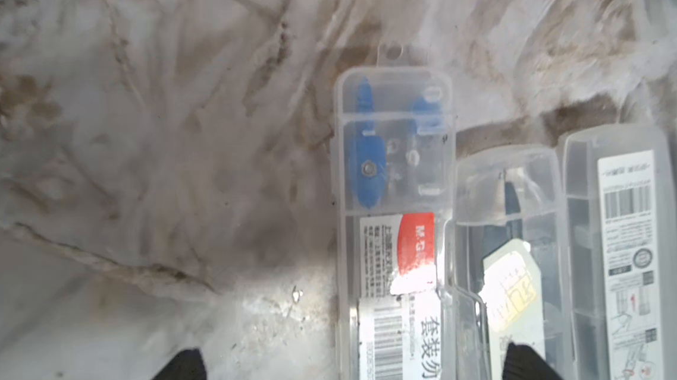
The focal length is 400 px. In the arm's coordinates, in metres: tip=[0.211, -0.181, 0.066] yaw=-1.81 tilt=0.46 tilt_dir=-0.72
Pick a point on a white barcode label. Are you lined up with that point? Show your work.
White barcode label: at (398, 322)
Where the gripper would land: (325, 273)
Offset right in the picture ≈ 0.024 m
Offset up in the picture ≈ -0.013 m
Picture right, in the arm's axes = (cos(yaw), sin(yaw)) = (cos(-1.81), sin(-1.81)) = (-0.237, -0.972)
Picture up, in the arm's axes = (-sin(yaw), cos(yaw)) = (0.972, -0.237)
Move = offset right × picture right + offset up × picture up = 0.024 × (-0.237, -0.972) + (-0.013) × (0.972, -0.237) = (-0.018, -0.020) m
Target = tip + move = (0.211, -0.181) + (-0.018, -0.020) = (0.193, -0.201) m
Length of the move = √((-0.018)² + (-0.020)²) = 0.027 m
Lined up (within 0.02 m)? 0.027 ≥ 0.02, so no
